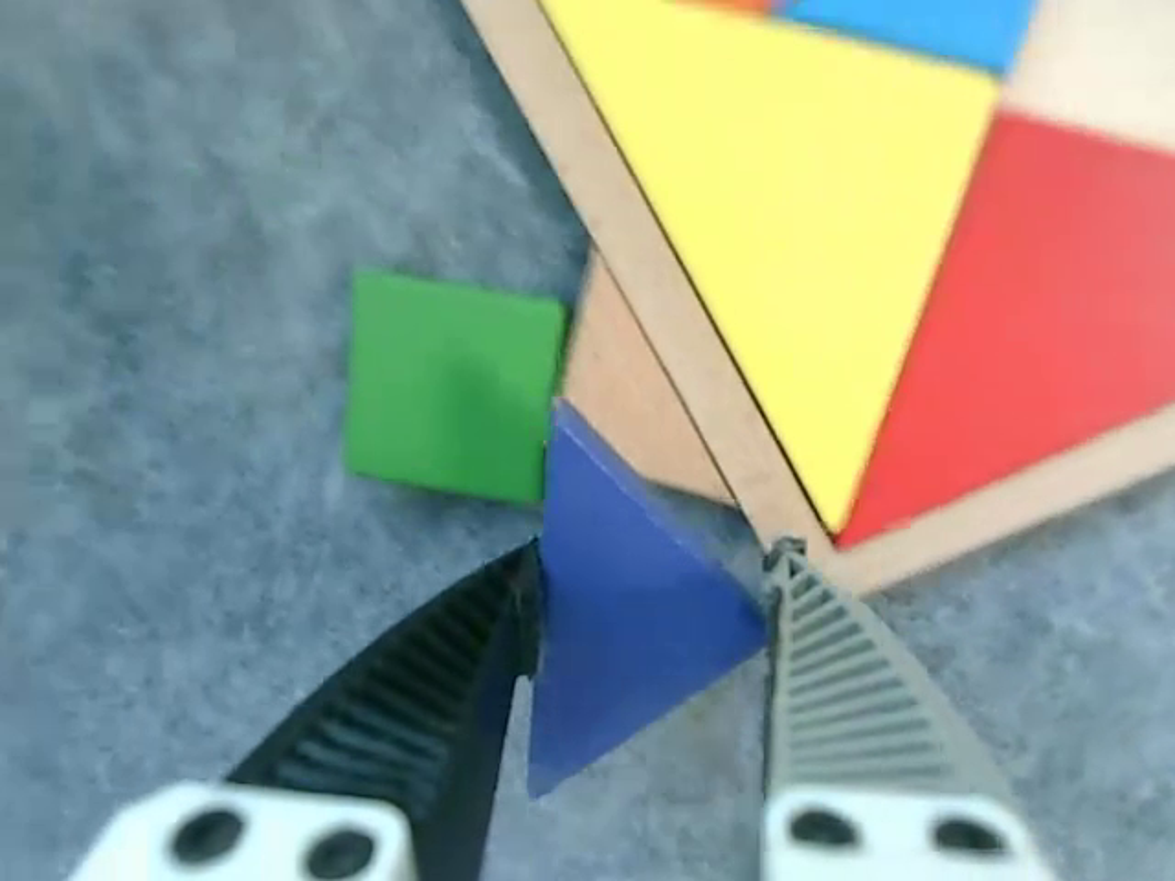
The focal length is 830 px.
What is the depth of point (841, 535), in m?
0.133
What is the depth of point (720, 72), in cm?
11.8
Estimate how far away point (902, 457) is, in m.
0.128
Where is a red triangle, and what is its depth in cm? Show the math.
Location: (1041, 349)
Endpoints: (923, 319), (1157, 406)
Size in the image = √((1157 - 923)² + (406 - 319)²) = 250 px
Physical size ≈ 3.6 cm
Depth = focal length · physical size / size in the image = 830 · 3.6 / 250 = 12.0 cm
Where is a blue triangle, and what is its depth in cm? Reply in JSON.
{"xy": [647, 623], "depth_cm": 12.3}
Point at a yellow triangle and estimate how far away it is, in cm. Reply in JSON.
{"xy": [801, 156], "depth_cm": 11.9}
